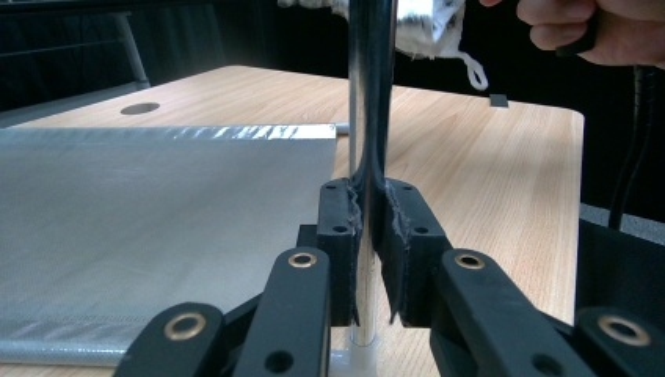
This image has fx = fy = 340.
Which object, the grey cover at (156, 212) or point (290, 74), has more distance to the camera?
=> point (290, 74)
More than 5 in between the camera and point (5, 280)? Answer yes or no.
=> yes
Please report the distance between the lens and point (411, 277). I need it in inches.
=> 3.1
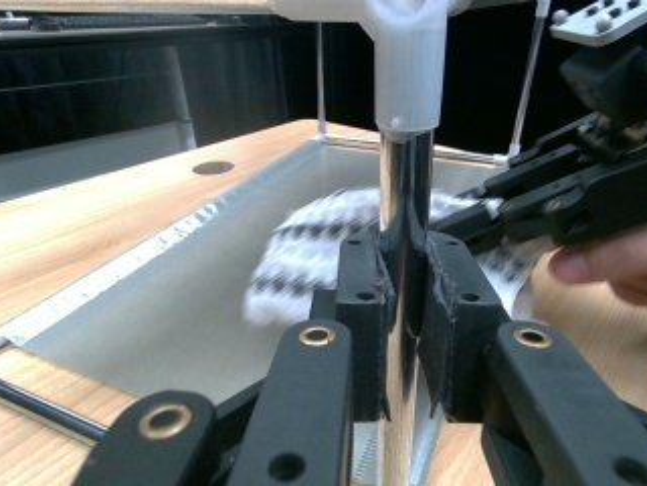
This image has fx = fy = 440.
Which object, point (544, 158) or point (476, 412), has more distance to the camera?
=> point (544, 158)
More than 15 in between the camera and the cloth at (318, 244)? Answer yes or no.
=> no
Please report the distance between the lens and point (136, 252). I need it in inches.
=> 14.8
